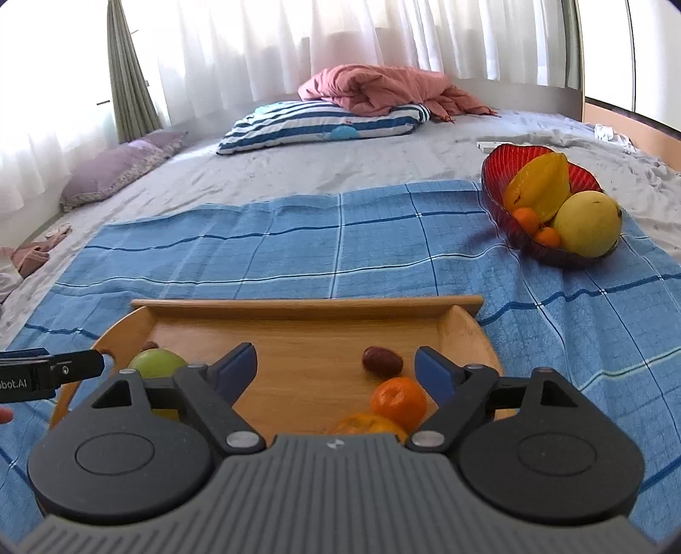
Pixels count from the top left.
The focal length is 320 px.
Suppose I flip the picture like a mirror. Where does the dark round fruit at pixel x=379, y=360 land relative to the yellow fruit at pixel x=540, y=187: left or right?
=> right
In the camera image, is it false that the yellow fruit at pixel x=540, y=187 isn't on the dark round fruit at pixel x=379, y=360's left?
=> no
